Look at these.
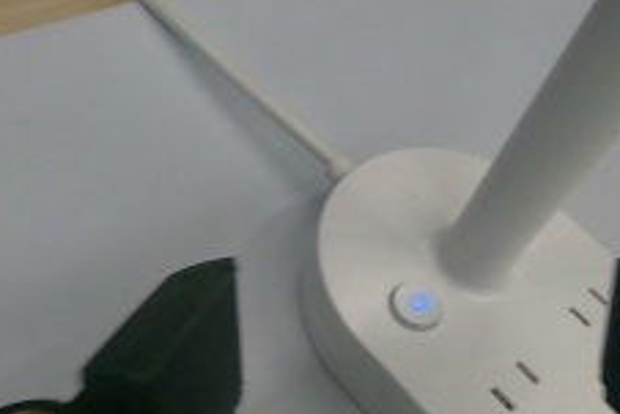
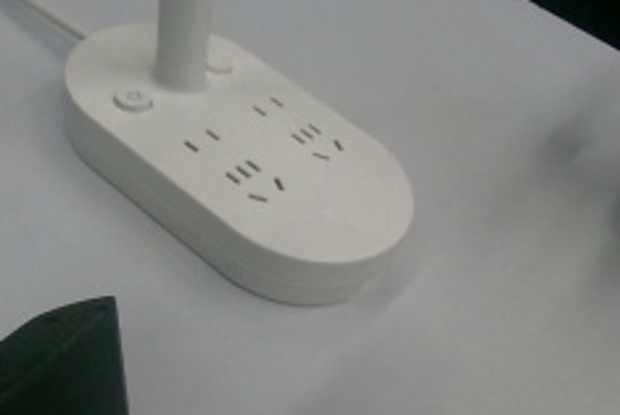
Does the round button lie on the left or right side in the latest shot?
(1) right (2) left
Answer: 2
